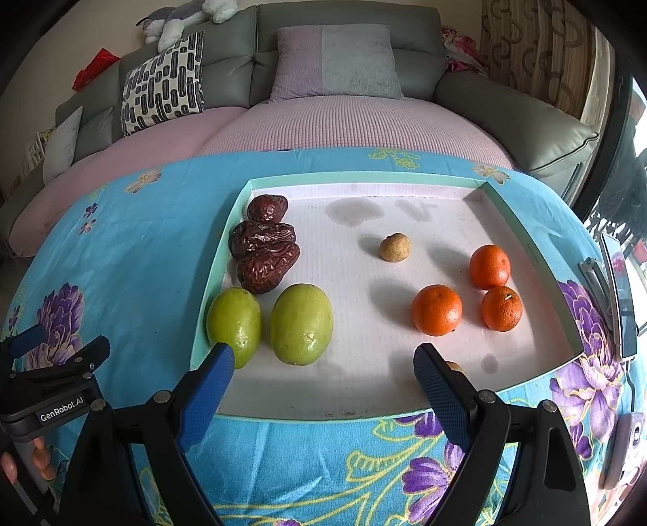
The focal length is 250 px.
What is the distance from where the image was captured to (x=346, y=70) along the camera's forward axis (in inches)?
20.65

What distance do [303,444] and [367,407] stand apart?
0.045 m

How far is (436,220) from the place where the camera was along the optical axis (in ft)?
0.770

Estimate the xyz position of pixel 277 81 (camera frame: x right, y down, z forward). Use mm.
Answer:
(-134, -590, 564)

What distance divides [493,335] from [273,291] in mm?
176

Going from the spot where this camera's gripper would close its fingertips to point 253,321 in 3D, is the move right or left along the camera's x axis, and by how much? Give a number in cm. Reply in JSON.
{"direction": "left", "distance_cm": 4.3}

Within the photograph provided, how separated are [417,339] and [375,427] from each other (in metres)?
0.066

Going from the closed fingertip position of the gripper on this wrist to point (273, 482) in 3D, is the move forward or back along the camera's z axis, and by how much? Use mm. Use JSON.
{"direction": "back", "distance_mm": 23}

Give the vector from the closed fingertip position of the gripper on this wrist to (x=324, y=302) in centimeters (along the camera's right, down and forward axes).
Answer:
(0.0, -2.2, 1.5)

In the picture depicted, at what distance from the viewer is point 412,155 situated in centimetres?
32.9

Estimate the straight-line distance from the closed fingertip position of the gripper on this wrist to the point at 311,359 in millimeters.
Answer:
13

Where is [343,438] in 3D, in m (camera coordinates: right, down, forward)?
(0.012, 0.095, 0.124)

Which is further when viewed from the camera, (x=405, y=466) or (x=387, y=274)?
(x=387, y=274)

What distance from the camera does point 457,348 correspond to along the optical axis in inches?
5.99

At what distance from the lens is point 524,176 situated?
322mm

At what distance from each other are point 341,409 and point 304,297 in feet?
0.237

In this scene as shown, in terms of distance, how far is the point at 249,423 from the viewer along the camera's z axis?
13.0 cm

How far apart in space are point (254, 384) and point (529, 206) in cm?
40.4

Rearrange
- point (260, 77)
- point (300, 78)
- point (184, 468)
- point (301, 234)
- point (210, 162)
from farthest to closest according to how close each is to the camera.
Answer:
point (260, 77), point (300, 78), point (210, 162), point (301, 234), point (184, 468)

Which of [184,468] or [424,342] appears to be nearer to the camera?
[184,468]

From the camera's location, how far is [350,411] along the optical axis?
0.134 m

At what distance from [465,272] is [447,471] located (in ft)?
0.524

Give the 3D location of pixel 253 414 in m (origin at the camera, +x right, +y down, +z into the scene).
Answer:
(-0.043, 0.084, 0.133)

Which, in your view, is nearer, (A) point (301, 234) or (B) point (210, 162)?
(A) point (301, 234)

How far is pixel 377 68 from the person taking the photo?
52.0 centimetres

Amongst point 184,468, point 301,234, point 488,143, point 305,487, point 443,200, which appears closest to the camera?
point 184,468

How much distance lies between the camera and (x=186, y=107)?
1.986ft
